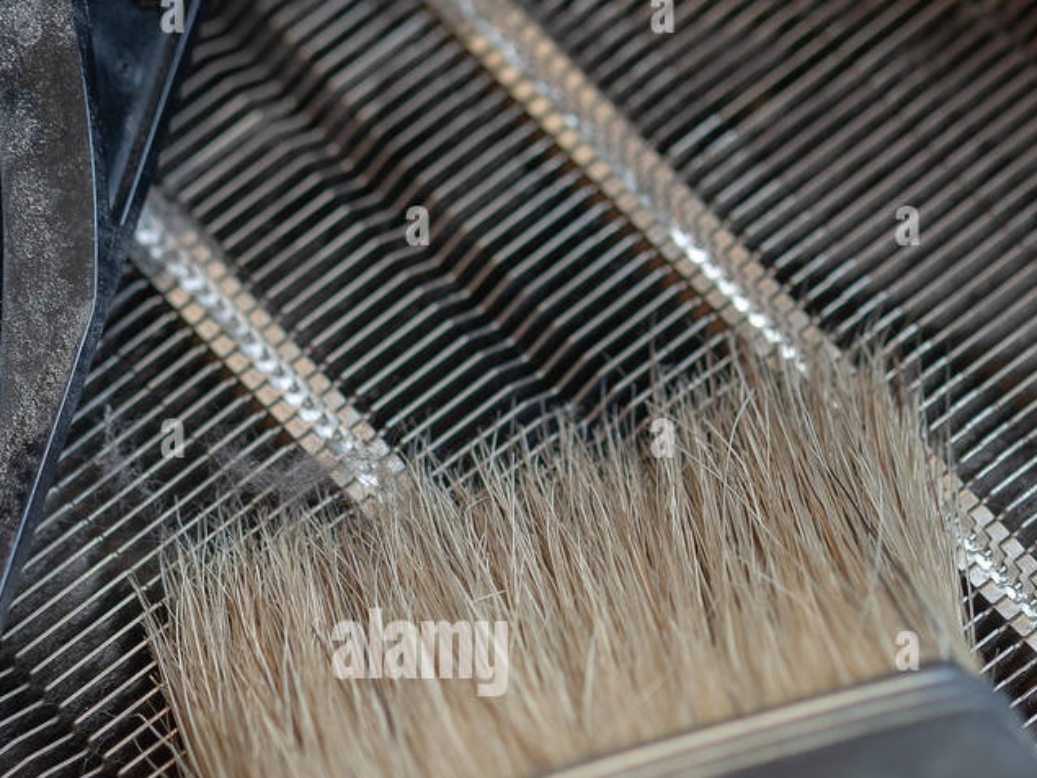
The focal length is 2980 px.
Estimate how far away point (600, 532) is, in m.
0.211
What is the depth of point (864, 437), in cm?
21.6
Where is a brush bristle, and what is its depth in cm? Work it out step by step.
Location: (577, 603)
Endpoints: (183, 724), (941, 482)
Apparent span = √((941 - 183)² + (724 - 482)²) = 796 px
Actual span ≈ 5.6 cm
Depth = focal length × actual span / apparent span = 2980 × 5.6 / 796 = 21.0 cm
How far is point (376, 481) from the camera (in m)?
0.223
